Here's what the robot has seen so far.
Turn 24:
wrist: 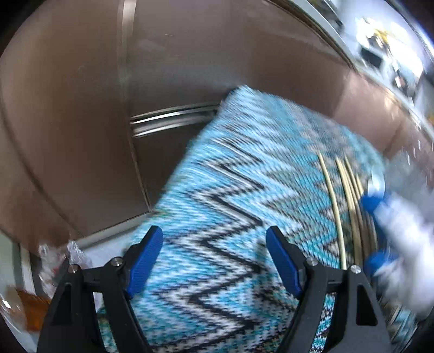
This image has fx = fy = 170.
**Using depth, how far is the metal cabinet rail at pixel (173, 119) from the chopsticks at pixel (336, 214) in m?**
about 0.335 meters

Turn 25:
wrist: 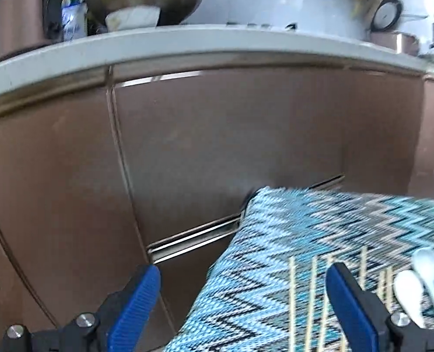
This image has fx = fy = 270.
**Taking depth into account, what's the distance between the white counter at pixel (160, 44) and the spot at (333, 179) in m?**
about 0.575 meters

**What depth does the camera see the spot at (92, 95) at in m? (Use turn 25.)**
about 0.357 meters

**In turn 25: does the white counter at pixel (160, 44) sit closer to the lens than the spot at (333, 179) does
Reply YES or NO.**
YES

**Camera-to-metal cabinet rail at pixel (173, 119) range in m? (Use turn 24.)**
about 0.330 meters

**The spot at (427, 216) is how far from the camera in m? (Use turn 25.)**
about 0.409 meters

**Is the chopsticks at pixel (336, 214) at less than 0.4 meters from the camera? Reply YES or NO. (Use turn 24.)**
YES

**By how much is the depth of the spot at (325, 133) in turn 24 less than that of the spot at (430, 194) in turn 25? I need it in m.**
0.650 meters

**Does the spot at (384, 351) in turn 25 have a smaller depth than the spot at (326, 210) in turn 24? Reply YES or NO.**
YES

